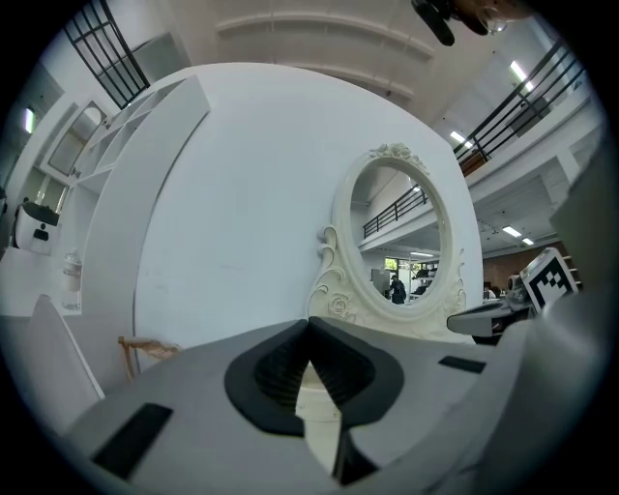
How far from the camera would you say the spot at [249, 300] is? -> 16.3 inches
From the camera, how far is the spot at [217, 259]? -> 17.1 inches
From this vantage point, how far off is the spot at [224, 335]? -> 15.1 inches
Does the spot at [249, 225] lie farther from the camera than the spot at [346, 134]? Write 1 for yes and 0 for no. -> 0
